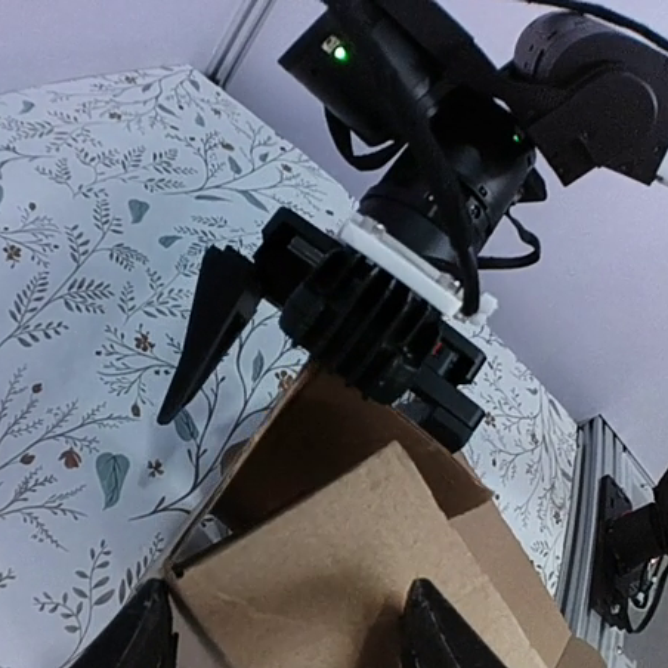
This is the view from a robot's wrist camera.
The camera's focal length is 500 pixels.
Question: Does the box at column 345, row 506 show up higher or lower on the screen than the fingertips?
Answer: Higher.

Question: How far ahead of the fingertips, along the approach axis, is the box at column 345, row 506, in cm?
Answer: 1.7 centimeters.

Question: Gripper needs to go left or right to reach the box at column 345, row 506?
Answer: Right.

